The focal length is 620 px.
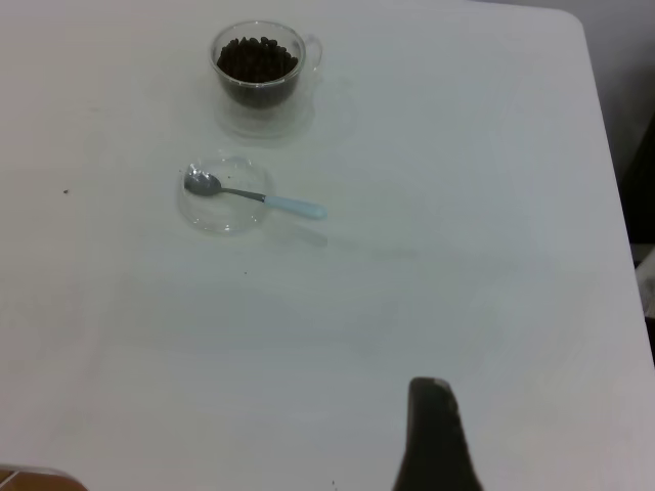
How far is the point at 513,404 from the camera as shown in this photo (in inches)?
18.61

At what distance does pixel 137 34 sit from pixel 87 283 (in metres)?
0.297

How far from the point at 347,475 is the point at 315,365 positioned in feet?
0.274

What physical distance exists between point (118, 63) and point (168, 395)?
1.168 ft

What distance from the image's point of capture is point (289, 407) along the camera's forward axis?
1.520ft

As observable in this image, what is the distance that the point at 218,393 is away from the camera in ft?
1.531

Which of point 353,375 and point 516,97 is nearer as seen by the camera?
point 353,375

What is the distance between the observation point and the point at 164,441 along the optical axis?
0.447 metres

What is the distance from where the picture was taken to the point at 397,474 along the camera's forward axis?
0.443m

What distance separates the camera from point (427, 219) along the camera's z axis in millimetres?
557

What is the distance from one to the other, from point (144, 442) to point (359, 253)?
226 mm

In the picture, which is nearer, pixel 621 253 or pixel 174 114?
pixel 621 253

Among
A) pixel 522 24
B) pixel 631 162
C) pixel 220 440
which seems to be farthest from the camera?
pixel 631 162

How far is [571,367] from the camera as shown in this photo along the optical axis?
1.608 feet

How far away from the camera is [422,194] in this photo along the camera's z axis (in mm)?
571

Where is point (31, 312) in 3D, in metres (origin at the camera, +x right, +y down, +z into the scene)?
(-0.228, 0.048, 0.493)

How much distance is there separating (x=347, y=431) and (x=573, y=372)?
0.602 feet

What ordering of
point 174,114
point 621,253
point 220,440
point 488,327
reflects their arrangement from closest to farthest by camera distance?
point 220,440 < point 488,327 < point 621,253 < point 174,114

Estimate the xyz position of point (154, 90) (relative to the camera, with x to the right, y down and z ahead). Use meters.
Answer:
(-0.167, -0.160, 0.621)

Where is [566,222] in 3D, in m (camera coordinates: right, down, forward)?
(0.219, -0.026, 0.562)

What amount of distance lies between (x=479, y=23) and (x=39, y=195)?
49.0cm

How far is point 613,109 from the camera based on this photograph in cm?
97.7

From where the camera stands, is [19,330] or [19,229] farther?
[19,229]
